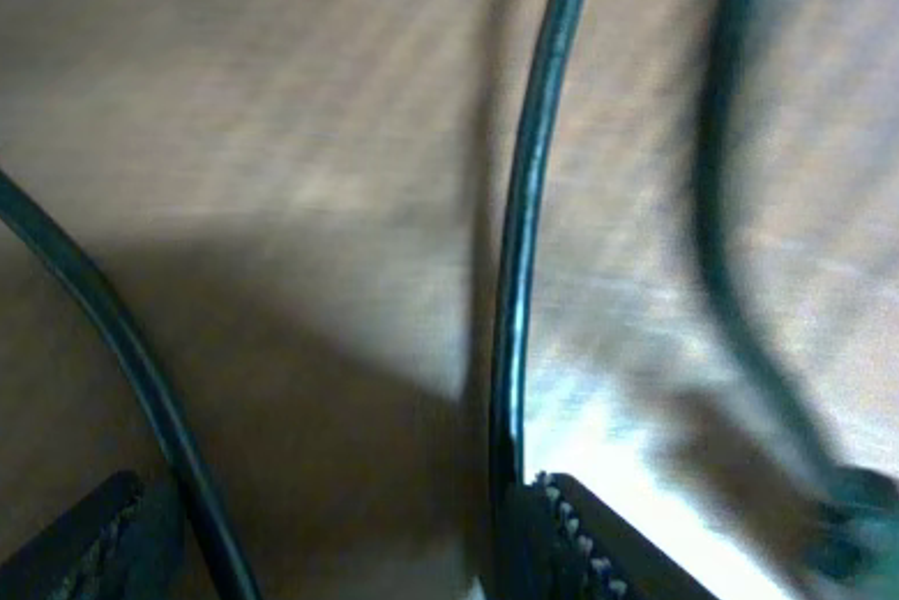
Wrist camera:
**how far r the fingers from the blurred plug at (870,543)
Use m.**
Approximately 0.077 m.

